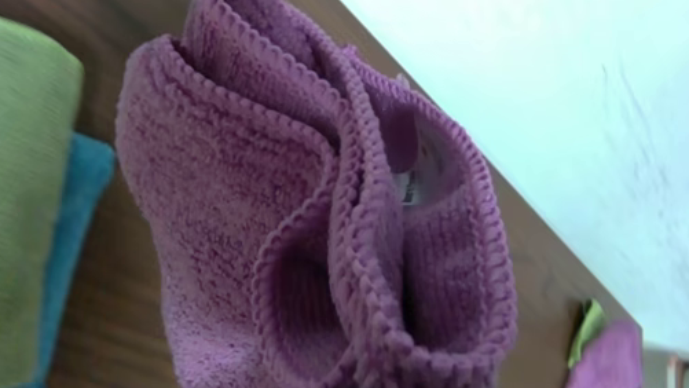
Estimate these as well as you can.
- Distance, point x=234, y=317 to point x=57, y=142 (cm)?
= 10.8
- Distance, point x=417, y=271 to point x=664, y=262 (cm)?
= 79.4
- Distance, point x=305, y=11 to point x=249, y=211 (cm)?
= 26.2
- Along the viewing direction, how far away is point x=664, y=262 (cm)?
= 69.7
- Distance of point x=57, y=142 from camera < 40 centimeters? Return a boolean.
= true
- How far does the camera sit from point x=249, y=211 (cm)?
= 11.9
